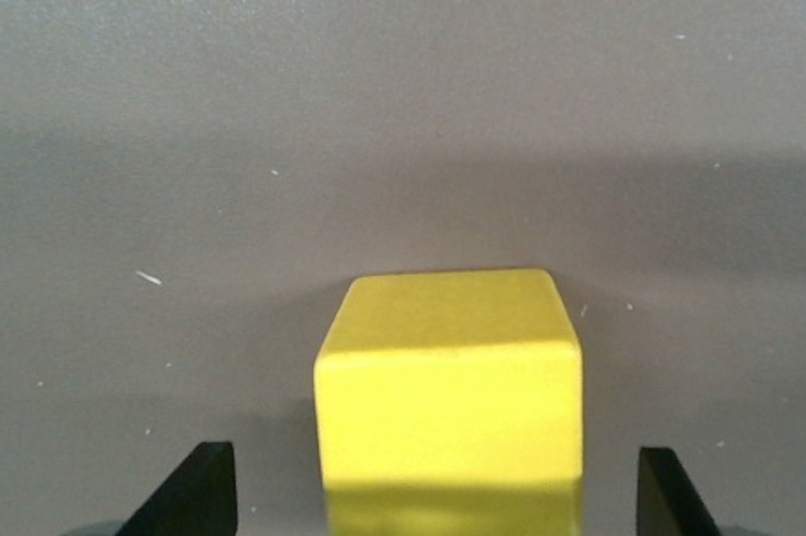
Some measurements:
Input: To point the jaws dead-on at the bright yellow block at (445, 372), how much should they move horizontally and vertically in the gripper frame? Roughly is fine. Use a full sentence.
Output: Aligning the claw with the bright yellow block at (445, 372) in the gripper's own frame takes 0 cm to the right and 3 cm up.
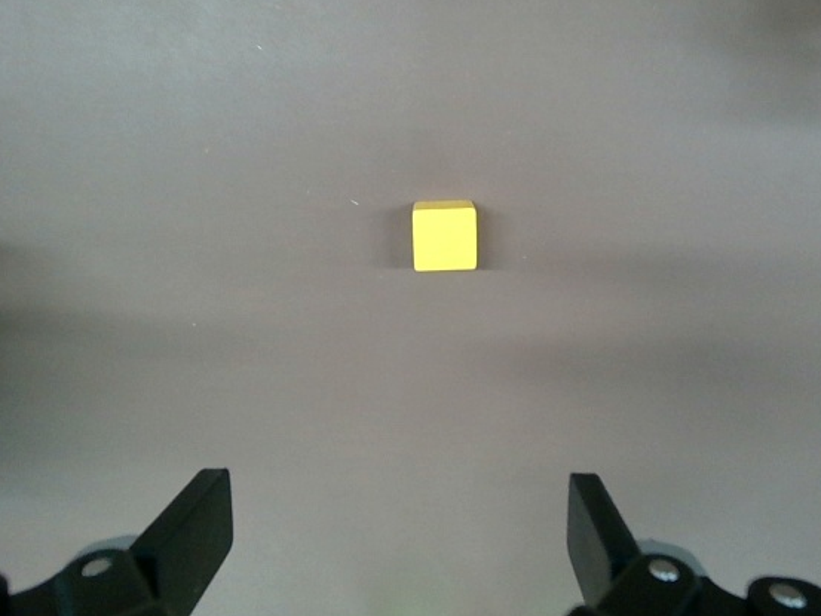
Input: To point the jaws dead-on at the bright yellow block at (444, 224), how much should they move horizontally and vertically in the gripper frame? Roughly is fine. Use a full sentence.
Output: Aligning the claw with the bright yellow block at (444, 224) in the gripper's own frame takes 1 cm to the right and 7 cm up.
